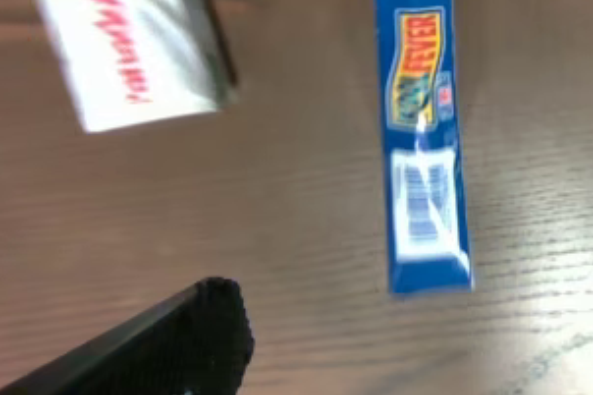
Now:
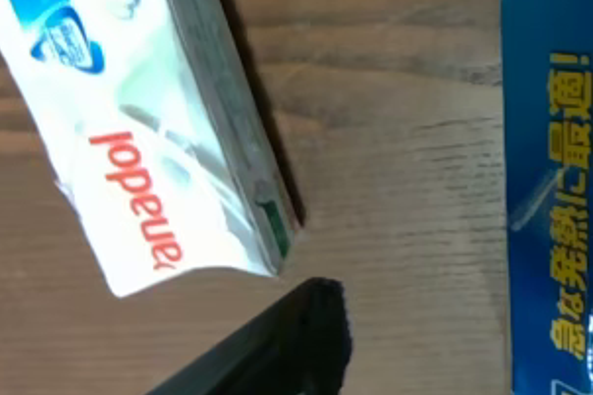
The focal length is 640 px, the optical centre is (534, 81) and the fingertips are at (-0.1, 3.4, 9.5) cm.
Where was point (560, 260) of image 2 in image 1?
out of view
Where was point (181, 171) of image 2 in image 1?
[151, 21]
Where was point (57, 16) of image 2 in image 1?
out of view
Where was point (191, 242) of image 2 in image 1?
[154, 78]
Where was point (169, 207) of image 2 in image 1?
[140, 48]
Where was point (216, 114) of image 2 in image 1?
out of view
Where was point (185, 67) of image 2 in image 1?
out of view
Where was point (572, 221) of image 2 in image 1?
out of view
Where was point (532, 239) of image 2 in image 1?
out of view
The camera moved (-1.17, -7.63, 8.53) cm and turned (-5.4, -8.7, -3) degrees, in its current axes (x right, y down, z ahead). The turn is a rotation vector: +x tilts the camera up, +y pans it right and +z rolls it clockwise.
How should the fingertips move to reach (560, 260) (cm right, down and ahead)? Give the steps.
Same point in image 1: out of view, so can't triangulate
Estimated depth ≈ 7.9 cm
Right of the camera = (x − centre x) × depth ÷ focal length = (560 − 534) × 7.9 ÷ 640 = 0.3 cm
Down from the camera = (y − centre y) × depth ÷ focal length = (260 − 81) × 7.9 ÷ 640 = 2.2 cm
From the fingertips = (right, down, depth) − fingertips = (0.3, 2.2, 7.9) − (-0.1, 3.4, 9.5) = (0.4, -1.2, -1.6) cm
Would the fingertips close on that exact spot? maybe
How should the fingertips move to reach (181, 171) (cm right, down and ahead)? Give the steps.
Same point in image 1: (151, 21)
Lens distortion: small
Corrected for the turn = (151, 21) rotated by (5.4, 8.7, 3) degrees = (273, -50)
Parallax in y = -50 − 171 = -221 px
Pixels from centre = -50 − 81 = -131 px
Depth = (focal length × move down − pixels from centre × move ahead) ÷ parallax = (640 × (-7.63) − (-131) × 8.53) ÷ (-221) = (-4883.2 − (-1117.43)) ÷ (-221) = -3765.77 ÷ (-221) = 17.0 cm
Right of the camera = (x − centre x) × depth ÷ focal length = (181 − 534) × 17.0 ÷ 640 = -9.4 cm
Down from the camera = (y − centre y) × depth ÷ focal length = (171 − 81) × 17.0 ÷ 640 = 2.4 cm
From the fingertips = (right, down, depth) − fingertips = (-9.4, 2.4, 17.0) − (-0.1, 3.4, 9.5) = (-9.3, -1.0, 7.5) cm
Would the fingertips close on that exact spot? no
